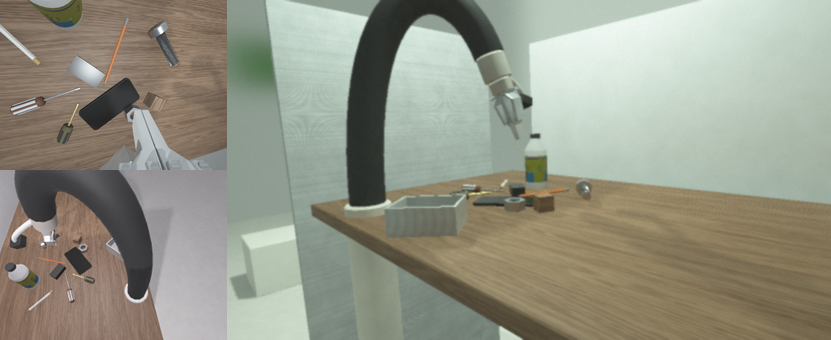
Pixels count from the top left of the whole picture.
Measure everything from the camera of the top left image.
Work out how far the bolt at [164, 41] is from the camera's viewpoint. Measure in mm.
approximately 210 millimeters

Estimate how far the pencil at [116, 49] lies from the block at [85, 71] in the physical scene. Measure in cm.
approximately 7.8 centimeters

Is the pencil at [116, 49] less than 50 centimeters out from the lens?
yes

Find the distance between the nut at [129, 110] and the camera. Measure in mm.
approximately 242 millimeters

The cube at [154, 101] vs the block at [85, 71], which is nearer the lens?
the block

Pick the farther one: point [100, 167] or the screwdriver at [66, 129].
point [100, 167]

